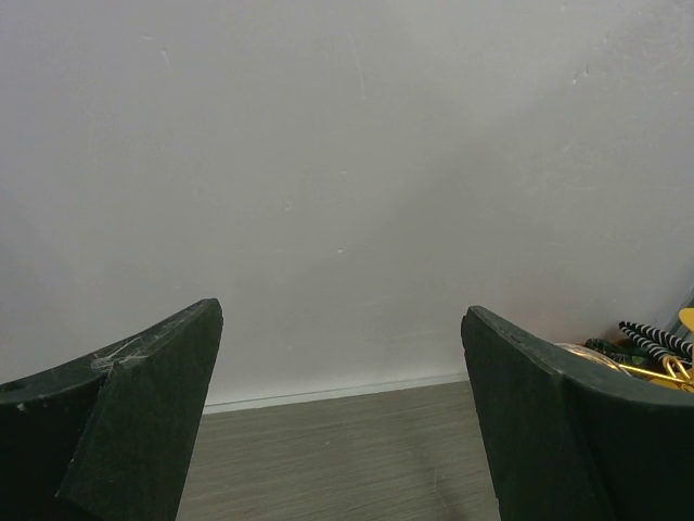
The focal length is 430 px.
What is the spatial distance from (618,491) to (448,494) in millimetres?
517

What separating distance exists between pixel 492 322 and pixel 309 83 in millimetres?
355

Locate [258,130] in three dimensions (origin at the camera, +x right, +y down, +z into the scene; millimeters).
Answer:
(-88, -131, 422)

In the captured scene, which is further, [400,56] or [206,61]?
[400,56]

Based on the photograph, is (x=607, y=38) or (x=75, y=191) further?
(x=607, y=38)

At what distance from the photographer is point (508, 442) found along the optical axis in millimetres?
108

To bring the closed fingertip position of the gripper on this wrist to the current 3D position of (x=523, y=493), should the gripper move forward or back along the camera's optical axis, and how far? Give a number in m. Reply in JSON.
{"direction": "back", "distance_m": 0.051}

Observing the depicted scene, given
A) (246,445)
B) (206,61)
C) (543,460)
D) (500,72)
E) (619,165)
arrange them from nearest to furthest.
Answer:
(543,460) → (206,61) → (500,72) → (246,445) → (619,165)

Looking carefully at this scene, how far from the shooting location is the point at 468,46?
436mm

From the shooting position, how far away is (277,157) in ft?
1.446

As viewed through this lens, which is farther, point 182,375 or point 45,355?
point 45,355

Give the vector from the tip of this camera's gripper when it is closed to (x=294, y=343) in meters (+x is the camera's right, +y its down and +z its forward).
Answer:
(-0.069, 0.094, 0.431)

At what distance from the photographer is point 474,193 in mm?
533

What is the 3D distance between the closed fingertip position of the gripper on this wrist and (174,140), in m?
0.330

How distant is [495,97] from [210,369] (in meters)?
0.450

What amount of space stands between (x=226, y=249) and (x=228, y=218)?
1.48 inches

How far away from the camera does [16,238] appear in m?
0.409

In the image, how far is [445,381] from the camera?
67.9 centimetres

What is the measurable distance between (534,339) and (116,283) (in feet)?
1.527

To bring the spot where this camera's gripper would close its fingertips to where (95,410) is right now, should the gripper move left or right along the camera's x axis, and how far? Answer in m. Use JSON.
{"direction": "left", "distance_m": 0.043}

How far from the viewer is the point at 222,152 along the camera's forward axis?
42.2cm

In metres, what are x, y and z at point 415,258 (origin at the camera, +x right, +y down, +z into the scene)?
(0.091, -0.005, 0.562)

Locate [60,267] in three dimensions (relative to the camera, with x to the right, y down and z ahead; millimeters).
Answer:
(-298, 5, 436)

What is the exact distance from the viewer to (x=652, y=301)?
2.503 feet

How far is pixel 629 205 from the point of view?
2.027 feet

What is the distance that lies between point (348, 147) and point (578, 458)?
0.414 meters

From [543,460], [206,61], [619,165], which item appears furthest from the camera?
[619,165]
